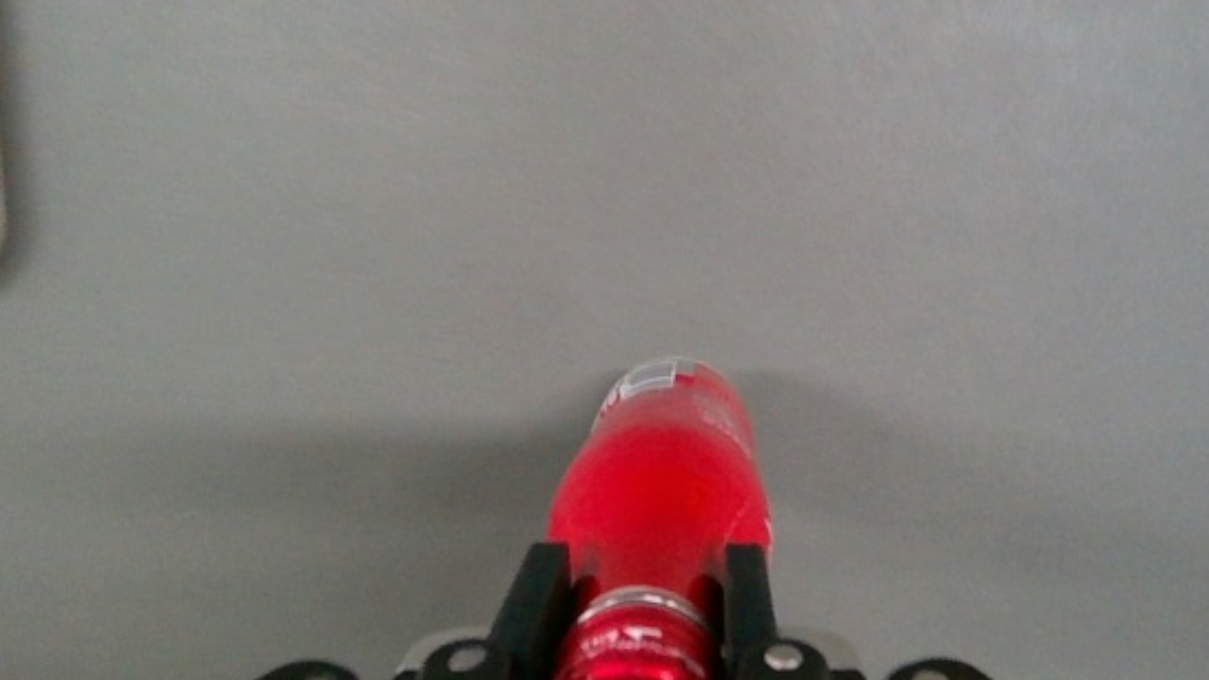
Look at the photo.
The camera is 341 mm above the work surface.
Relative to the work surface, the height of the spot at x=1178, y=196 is 0 mm.
